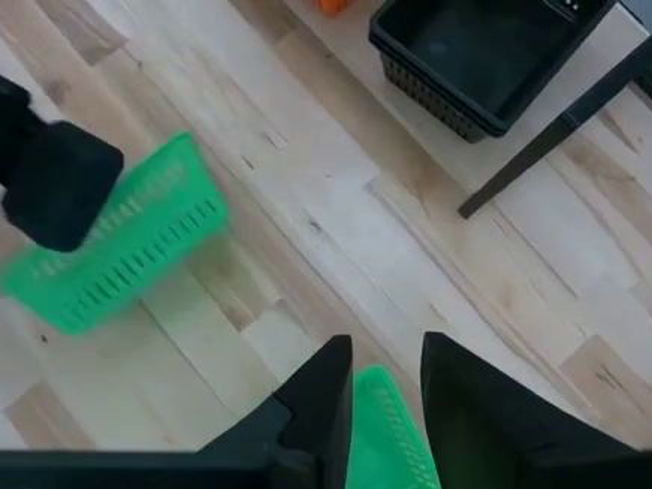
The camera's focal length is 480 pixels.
> Lining up with the black basket at (476, 53) — what's the left/right and up/down move for the gripper, in inches? Use signs: + is right and down.
[+3.7, -3.3]
> Robot, how far up or down in your own frame do you need to shift to line up with the green basket at (392, 488), in inches? Count down as positive.
+9.1
> What side-to-side motion aligns the claw with the green basket at (392, 488), in inches? Count right as positive.
+1.1
> How far does the hand need to go straight ahead to be even with the black basket at (476, 53), in inches?
12.4
